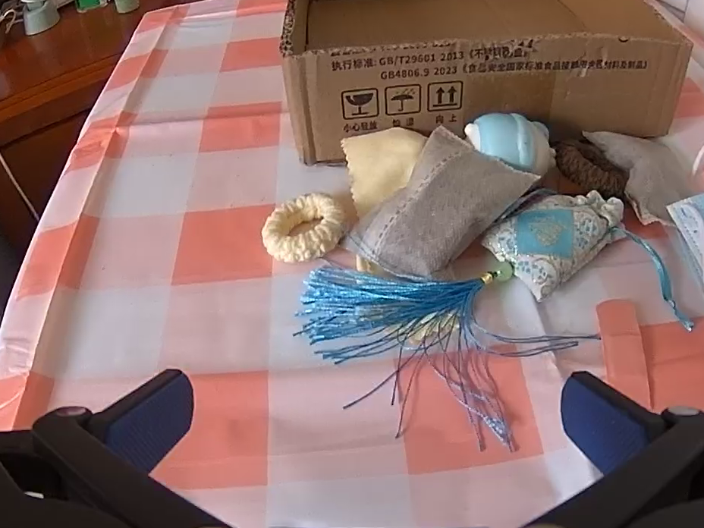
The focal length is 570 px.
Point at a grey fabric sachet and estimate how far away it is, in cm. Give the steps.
Pixel: (458, 189)
Edges: (390, 272), (486, 155)
Span in the image = sqrt((486 - 390)^2 + (272 - 155)^2) = 151 px
Real span: about 7.8 cm
Distance from the camera = focal length * real span / span in the image = 570 * 7.8 / 151 = 29.4 cm
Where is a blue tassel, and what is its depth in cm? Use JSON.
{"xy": [420, 319], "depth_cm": 25.8}
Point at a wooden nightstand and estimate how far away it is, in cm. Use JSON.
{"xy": [36, 86], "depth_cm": 57.1}
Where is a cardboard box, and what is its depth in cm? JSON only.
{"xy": [546, 55], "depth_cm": 29.9}
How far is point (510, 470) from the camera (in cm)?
20.8
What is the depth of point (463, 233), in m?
0.265
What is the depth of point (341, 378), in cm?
24.2
